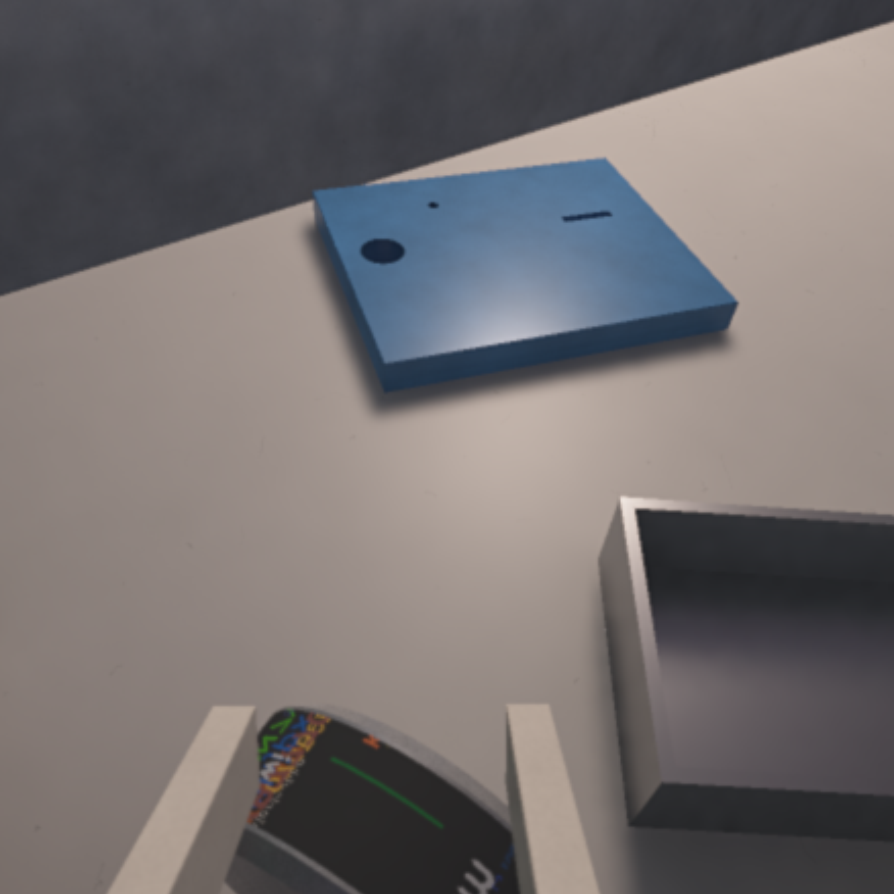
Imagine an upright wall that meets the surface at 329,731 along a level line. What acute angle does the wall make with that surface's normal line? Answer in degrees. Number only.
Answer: 28
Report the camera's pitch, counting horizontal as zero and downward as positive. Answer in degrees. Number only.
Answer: 47
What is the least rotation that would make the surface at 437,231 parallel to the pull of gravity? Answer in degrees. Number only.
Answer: 90
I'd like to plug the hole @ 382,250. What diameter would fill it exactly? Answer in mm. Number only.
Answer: 22
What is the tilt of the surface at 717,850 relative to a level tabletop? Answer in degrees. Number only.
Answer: 0
